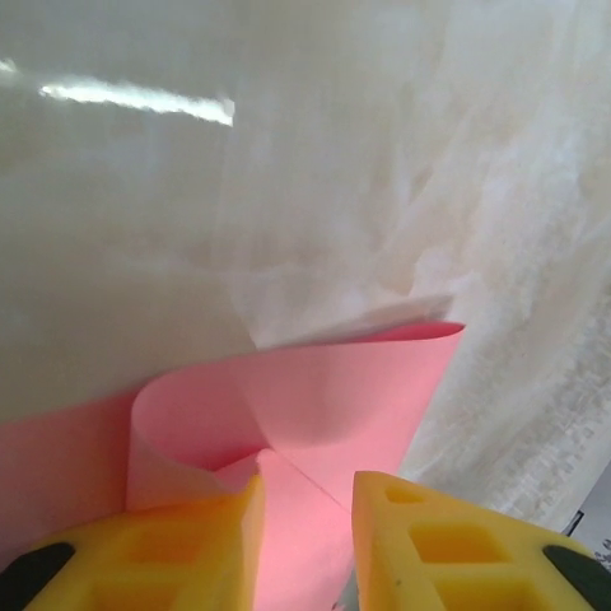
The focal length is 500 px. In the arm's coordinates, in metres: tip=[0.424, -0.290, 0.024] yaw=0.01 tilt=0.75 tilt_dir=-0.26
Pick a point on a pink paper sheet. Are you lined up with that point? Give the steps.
Pink paper sheet: at (306, 416)
Spot straight below the gripper: (289, 475)
Gap right in the picture ≈ 0.004 m
Gap up in the picture ≈ 0.014 m
Picture right, in the arm's axes = (cos(yaw), sin(yaw)) = (cos(0.01), sin(0.01)) = (1.000, 0.010)
Picture up, in the arm's axes = (-sin(yaw), cos(yaw)) = (-0.010, 1.000)
Move = gap right × picture right + gap up × picture up = 0.004 × (1.000, 0.010) + 0.014 × (-0.010, 1.000) = (0.004, 0.014) m
New position = tip + move = (0.424, -0.290) + (0.004, 0.014) = (0.428, -0.276) m
Distance to move = √(0.004² + 0.014²) = 0.015 m
Lined up (within 0.02 m)? 0.015 < 0.02, so yes
